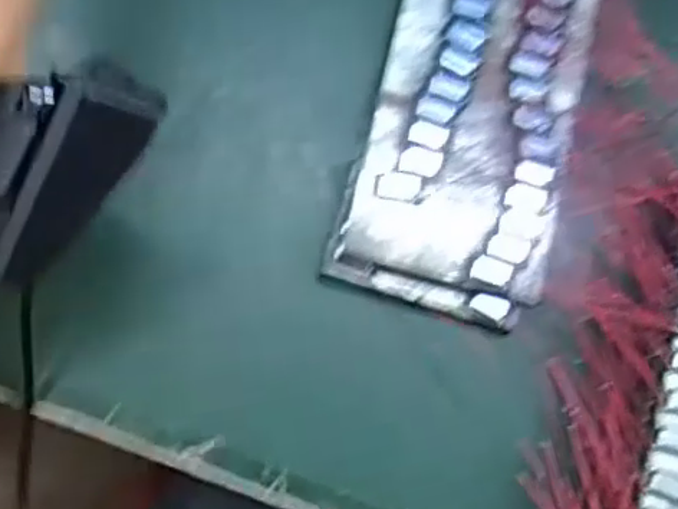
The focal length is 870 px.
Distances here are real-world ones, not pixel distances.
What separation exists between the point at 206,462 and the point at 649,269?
18.9 cm

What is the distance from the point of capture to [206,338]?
336 mm

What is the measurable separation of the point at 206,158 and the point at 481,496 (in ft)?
0.563

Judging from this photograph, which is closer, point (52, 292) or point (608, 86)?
point (52, 292)

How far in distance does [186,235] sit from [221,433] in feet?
0.253

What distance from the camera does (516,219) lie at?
0.345 m

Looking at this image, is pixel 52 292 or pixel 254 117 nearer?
pixel 52 292

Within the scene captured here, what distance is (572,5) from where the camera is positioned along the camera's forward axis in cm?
36.7

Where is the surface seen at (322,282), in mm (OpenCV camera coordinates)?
(-7, 11, 345)

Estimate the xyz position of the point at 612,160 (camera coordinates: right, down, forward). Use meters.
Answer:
(0.111, -0.038, 0.355)

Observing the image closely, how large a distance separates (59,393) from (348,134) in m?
0.153

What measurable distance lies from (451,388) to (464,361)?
12 mm

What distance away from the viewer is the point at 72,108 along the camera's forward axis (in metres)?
0.248

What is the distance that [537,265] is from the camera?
1.126ft

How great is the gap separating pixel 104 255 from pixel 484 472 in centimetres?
17.0

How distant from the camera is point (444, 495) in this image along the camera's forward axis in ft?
1.121

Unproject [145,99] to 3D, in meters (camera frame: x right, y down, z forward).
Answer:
(-0.058, -0.047, 0.260)

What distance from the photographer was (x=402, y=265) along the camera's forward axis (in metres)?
0.340

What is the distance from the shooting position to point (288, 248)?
34.5 centimetres

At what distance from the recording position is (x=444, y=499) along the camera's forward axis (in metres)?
0.341
